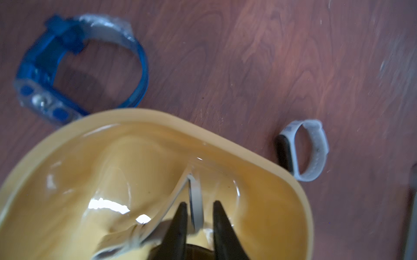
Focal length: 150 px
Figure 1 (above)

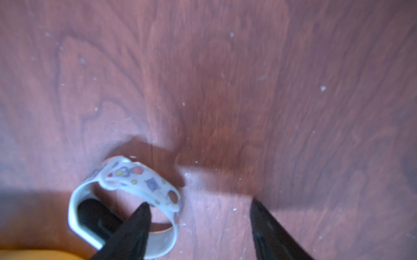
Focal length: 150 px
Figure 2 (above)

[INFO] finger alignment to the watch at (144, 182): Left 1.2 inches / up 1.1 inches
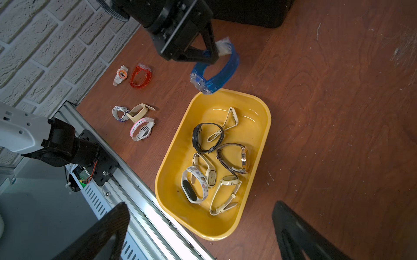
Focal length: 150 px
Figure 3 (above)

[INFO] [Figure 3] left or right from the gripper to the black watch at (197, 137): Left
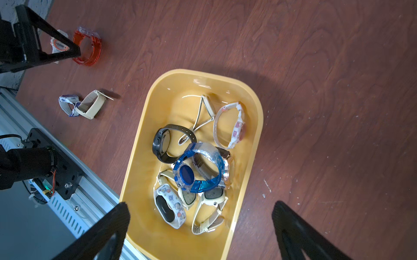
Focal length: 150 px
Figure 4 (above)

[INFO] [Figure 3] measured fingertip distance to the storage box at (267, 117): 8.5 inches
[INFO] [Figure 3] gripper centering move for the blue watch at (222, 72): Right 1.1 inches / up 2.3 inches
